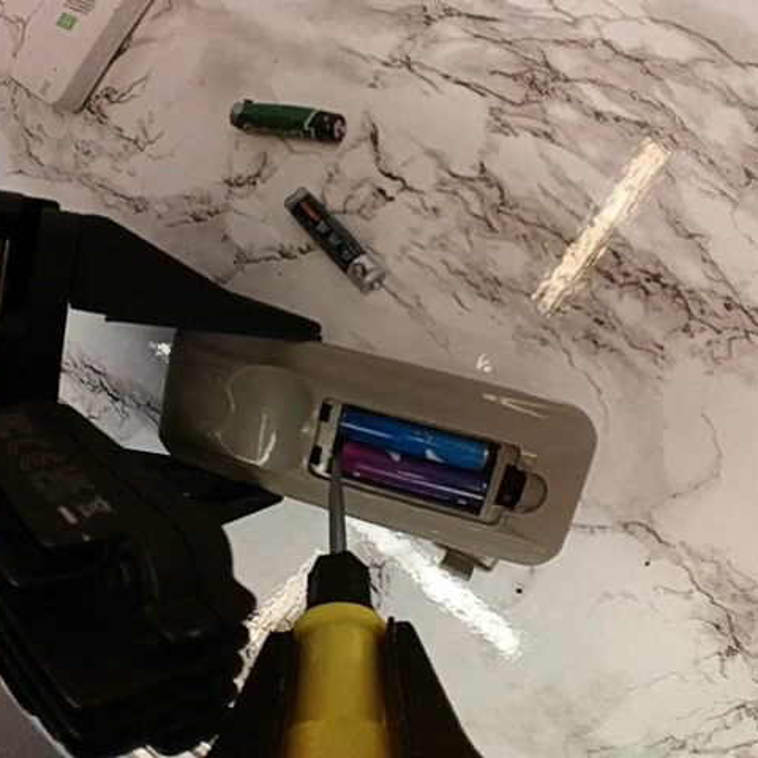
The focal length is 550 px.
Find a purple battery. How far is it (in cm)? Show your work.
Location: (420, 477)
Edges: (342, 455), (485, 495)
Size in pixels = sqrt((485 - 342)^2 + (495 - 455)^2) = 148 px
True size ≈ 4.1 cm
Distance from the camera = focal length * true size / size in pixels = 550 * 4.1 / 148 = 15.2 cm
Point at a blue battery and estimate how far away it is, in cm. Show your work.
Location: (375, 430)
Edges: (342, 421), (488, 459)
Size in pixels = sqrt((488 - 342)^2 + (459 - 421)^2) = 151 px
True size ≈ 4.2 cm
Distance from the camera = focal length * true size / size in pixels = 550 * 4.2 / 151 = 15.3 cm
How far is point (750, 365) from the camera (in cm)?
13.6
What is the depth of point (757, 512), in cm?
13.7
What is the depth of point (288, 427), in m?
0.155
